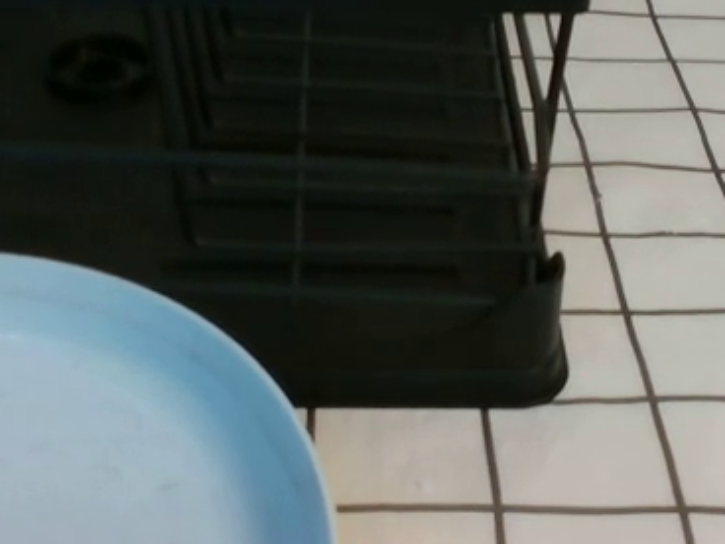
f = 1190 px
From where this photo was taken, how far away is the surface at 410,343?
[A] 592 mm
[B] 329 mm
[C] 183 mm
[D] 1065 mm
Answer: [B]
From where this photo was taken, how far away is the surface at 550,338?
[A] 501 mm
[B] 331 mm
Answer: [B]
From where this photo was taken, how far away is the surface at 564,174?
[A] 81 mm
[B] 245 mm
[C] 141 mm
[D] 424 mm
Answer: [D]
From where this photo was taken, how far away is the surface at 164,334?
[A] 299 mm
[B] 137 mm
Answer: [A]
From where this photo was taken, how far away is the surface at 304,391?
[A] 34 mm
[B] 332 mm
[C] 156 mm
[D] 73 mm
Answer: [B]
